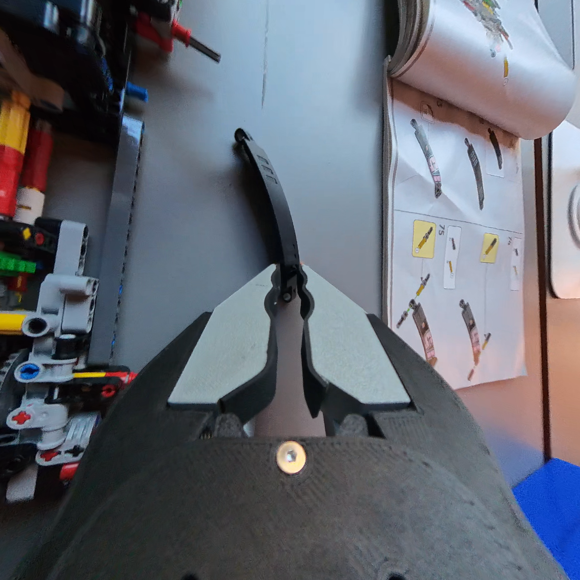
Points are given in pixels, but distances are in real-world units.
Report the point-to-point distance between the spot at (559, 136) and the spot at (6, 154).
20.0 inches

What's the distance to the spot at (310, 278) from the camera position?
4.6 inches

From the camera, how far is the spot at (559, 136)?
12.0 inches

